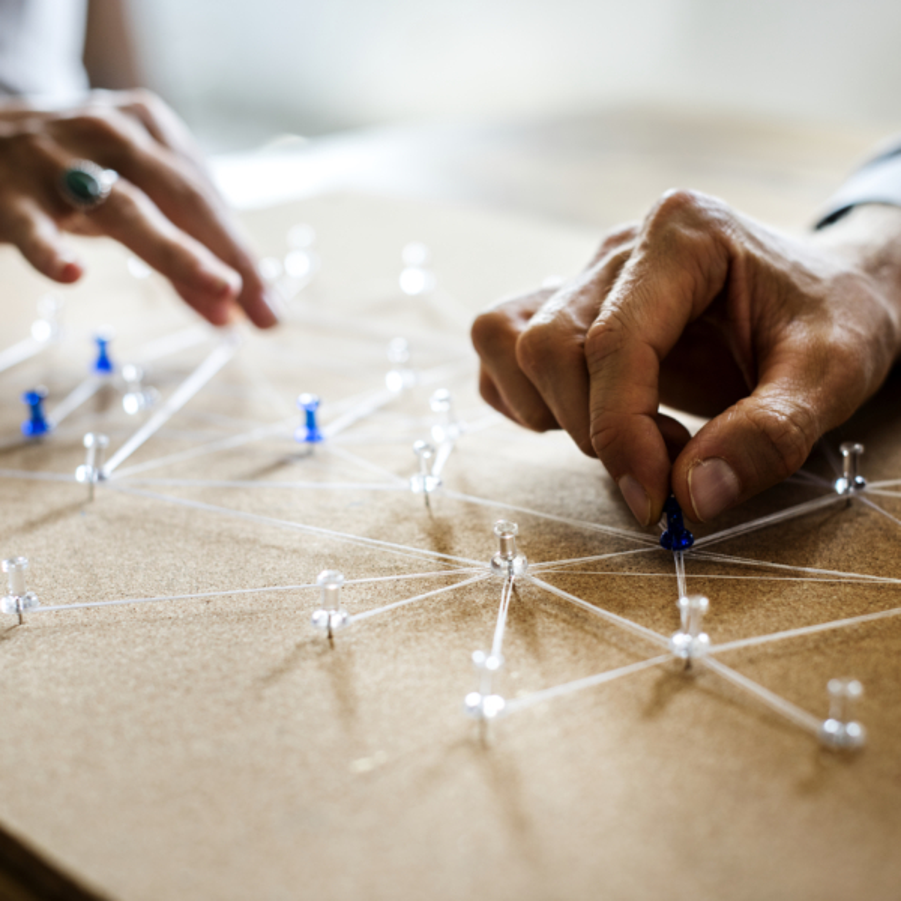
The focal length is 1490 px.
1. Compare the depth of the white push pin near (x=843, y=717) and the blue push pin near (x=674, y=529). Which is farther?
blue push pin
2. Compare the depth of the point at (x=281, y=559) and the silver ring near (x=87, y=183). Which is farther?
silver ring near (x=87, y=183)
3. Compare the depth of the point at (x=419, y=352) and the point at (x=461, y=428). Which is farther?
point at (x=419, y=352)
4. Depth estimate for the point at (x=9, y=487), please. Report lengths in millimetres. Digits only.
430
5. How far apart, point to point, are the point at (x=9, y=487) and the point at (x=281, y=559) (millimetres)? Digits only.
96
